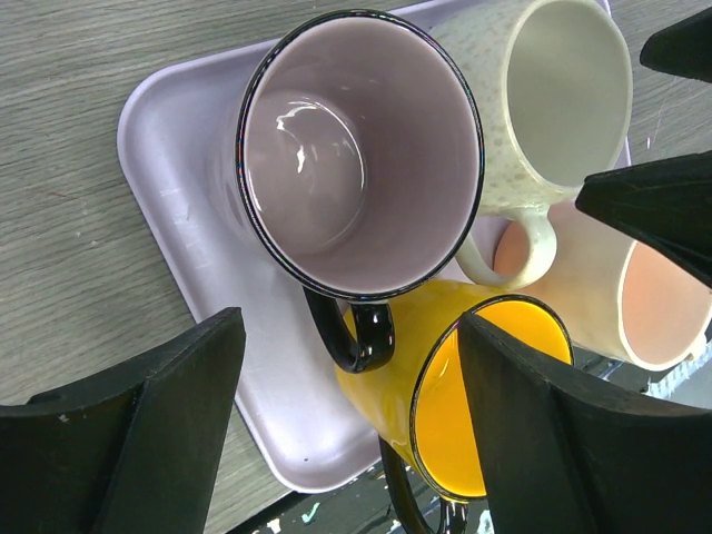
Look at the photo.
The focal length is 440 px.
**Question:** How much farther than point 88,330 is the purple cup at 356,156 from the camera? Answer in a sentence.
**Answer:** The gap is 34 mm.

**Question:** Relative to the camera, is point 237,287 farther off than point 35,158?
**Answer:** yes

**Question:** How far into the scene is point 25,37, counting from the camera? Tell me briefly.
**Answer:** Around 162 mm.

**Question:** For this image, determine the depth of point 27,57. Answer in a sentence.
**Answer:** I'd estimate 163 mm.

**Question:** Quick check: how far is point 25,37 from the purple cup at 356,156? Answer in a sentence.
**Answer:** That's roughly 140 mm.

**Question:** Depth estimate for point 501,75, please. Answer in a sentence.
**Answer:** The camera is 152 mm from point 501,75.

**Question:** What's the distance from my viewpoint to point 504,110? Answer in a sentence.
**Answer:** Point 504,110 sits about 156 mm away.

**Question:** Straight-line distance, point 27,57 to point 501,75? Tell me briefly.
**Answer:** Roughly 176 mm in a straight line.

